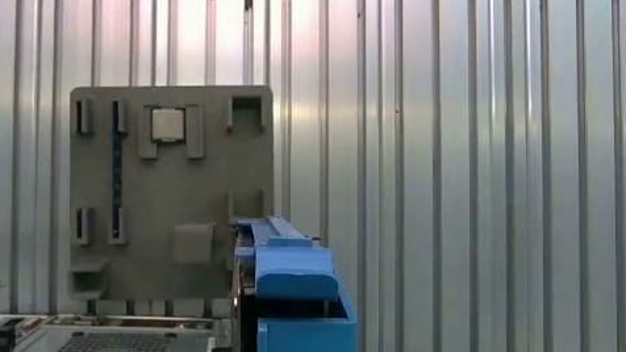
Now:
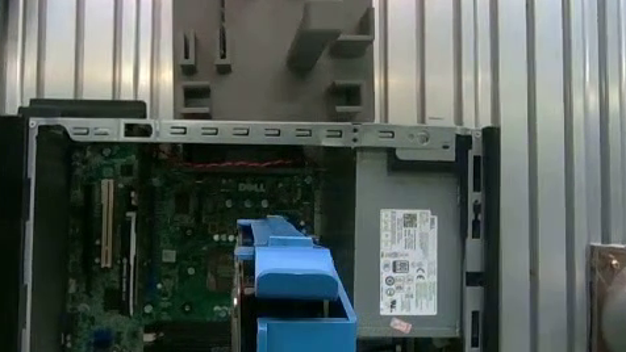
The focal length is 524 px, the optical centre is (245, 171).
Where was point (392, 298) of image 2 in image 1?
out of view
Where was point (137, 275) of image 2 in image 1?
out of view
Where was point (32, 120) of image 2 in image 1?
out of view
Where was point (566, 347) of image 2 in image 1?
out of view
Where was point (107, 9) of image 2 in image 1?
[4, 178]
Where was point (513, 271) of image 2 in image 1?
out of view
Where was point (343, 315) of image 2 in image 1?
on the gripper
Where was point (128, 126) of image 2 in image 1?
out of view
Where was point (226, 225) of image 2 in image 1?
out of view
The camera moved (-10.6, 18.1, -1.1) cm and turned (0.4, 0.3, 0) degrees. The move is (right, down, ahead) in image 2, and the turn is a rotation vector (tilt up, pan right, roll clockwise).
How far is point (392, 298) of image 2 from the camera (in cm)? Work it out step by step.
Match in image 1: out of view, so can't triangulate
Depth ~ 38.2 cm
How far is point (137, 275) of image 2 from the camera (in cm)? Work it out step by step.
Match in image 1: out of view, so can't triangulate
Depth ~ 44.7 cm
